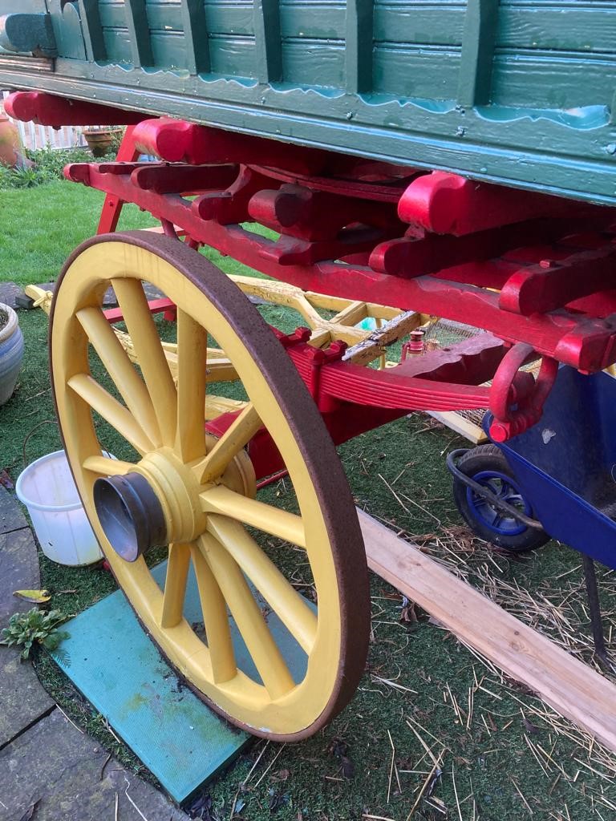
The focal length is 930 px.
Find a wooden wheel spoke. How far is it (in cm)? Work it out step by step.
Position in the image: (148, 353)
Endpoints: (126, 278), (173, 442)
Span in the image = √((173 - 126)² + (442 - 278)²) = 171 px
Actual span ≈ 33.3 cm
Distance = focal length · actual span / span in the image = 930 · 33.3 / 171 = 181.1 cm
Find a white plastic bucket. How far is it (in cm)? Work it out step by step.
Position in the image: (58, 511)
Endpoints: (36, 459), (79, 564)
Span in the image = √((79 - 36)² + (564 - 459)²) = 113 px
Actual span ≈ 29.0 cm
Distance = focal length · actual span / span in the image = 930 · 29.0 / 113 = 238.7 cm
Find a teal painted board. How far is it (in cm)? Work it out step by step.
Position in the image: (146, 697)
Endpoints: (80, 613), (210, 778)
Span in the image = √((210 - 80)² + (778 - 613)²) = 210 px
Actual span ≈ 46.1 cm
Distance = focal length · actual span / span in the image = 930 · 46.1 / 210 = 204.2 cm
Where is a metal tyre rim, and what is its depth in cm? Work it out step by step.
Position in the image: (214, 482)
Endpoints: (107, 236), (317, 728)
Span in the image = √((317 - 107)² + (728 - 236)²) = 535 px
Actual span ≈ 101.2 cm
Distance = focal length · actual span / span in the image = 930 · 101.2 / 535 = 175.9 cm
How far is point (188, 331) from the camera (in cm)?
165.5
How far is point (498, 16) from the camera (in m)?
1.224
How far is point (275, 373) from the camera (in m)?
1.470
